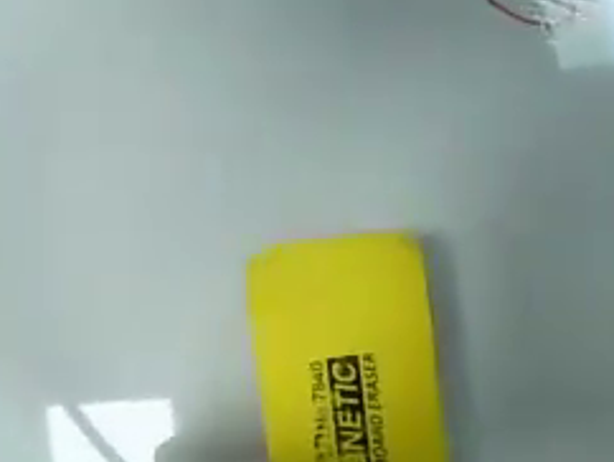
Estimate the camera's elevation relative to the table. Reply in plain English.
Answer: The lens's height over the table is 16.8 centimetres.
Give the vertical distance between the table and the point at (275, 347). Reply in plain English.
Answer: The point at (275, 347) is 2.6 centimetres above the table.
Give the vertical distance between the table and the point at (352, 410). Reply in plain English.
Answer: Measured up from the table, the point at (352, 410) is at 2.6 centimetres.
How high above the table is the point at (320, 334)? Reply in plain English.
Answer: Relative to the table, the height of the point at (320, 334) is 2.6 centimetres.
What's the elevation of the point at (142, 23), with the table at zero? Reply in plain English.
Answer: Relative to the table, the height of the point at (142, 23) is 0.0 centimetres.
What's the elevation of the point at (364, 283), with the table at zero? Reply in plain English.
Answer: Measured up from the table, the point at (364, 283) is at 2.6 centimetres.
